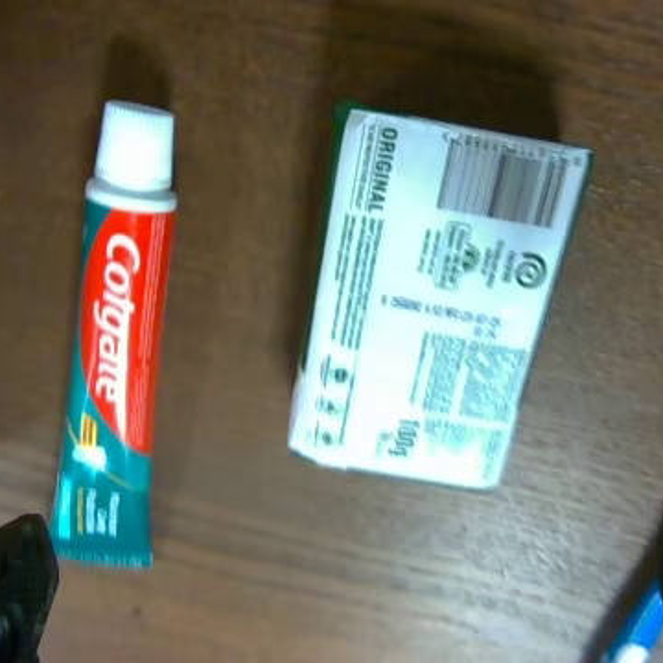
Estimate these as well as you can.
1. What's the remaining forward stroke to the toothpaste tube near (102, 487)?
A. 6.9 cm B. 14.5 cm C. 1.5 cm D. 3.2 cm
A.
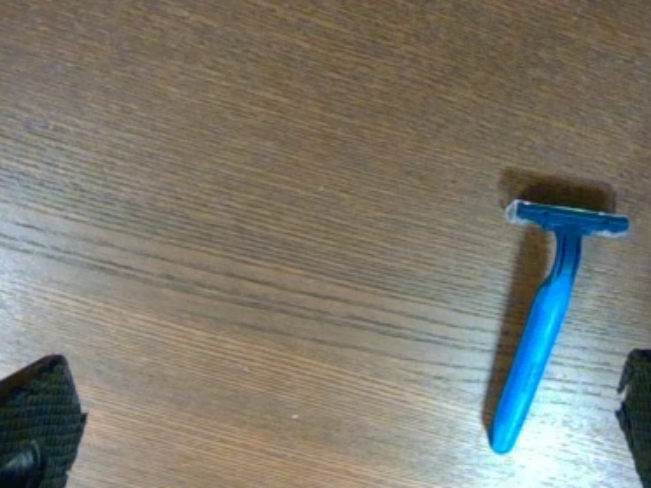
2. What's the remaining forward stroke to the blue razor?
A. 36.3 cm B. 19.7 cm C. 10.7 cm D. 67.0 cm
C.
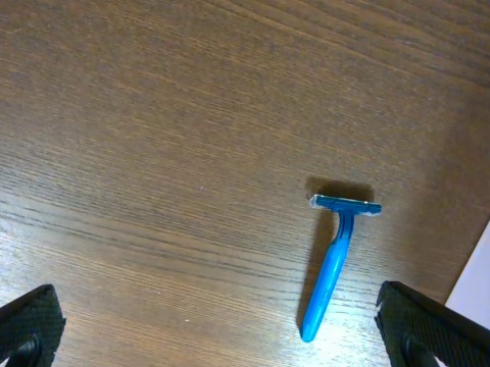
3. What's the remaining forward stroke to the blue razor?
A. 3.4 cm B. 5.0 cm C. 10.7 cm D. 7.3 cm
C.
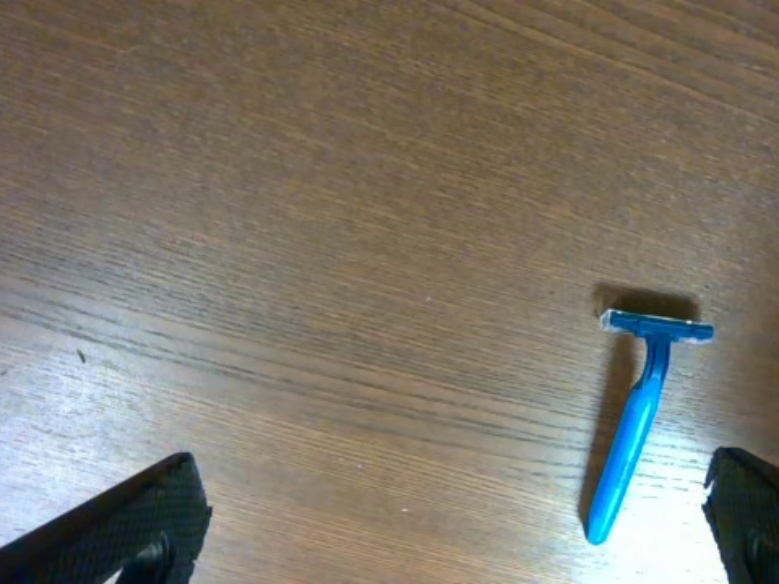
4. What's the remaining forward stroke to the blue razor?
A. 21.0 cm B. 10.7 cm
B.
